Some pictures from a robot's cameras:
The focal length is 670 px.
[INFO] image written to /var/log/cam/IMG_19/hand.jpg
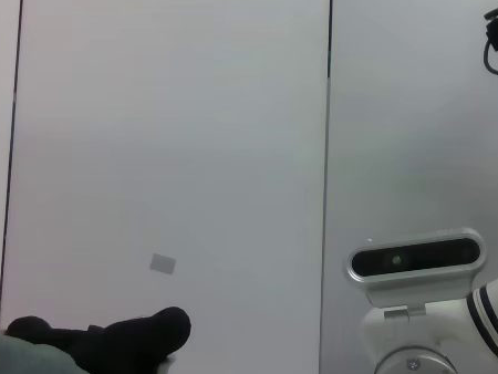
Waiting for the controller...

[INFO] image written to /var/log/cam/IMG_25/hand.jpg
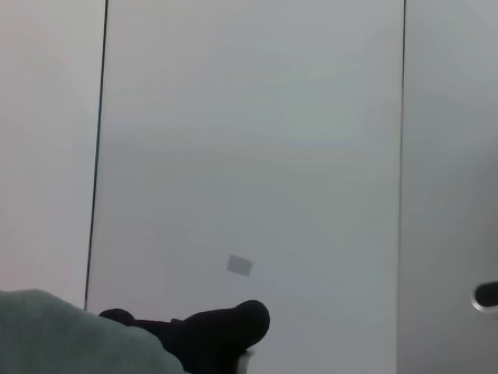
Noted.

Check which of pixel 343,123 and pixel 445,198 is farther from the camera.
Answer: Pixel 445,198
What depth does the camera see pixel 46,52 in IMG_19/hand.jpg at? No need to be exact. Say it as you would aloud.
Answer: Thirty-five inches
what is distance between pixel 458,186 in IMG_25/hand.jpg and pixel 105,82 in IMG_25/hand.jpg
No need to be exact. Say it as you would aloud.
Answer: Thirty-three inches
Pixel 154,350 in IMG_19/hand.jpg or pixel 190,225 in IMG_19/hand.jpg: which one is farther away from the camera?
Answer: Pixel 190,225 in IMG_19/hand.jpg
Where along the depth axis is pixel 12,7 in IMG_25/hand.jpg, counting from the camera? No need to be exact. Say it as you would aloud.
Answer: Thirty inches
